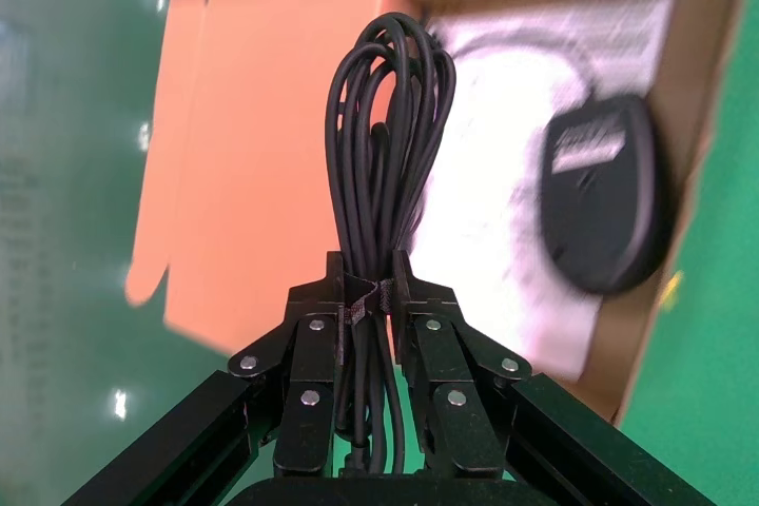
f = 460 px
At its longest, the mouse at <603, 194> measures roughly 10.3 cm.
